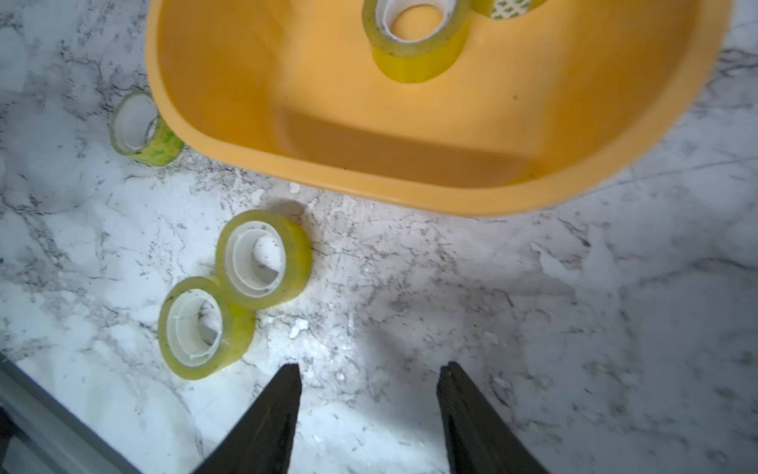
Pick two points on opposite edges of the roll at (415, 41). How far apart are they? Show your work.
True size: about 4.5 cm
Edge pixels: (369, 41), (465, 41)
Size in the image = 465 - 369 = 96 px
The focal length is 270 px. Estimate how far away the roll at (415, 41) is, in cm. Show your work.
Distance = focal length * true size / size in the image = 270 * 4.5 / 96 = 12.7 cm
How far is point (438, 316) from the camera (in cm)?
12.5
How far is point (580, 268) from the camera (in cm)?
11.3
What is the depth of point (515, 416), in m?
0.114
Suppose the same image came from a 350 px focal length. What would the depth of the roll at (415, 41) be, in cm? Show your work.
Distance = focal length * true size / size in the image = 350 * 4.5 / 96 = 16.4 cm
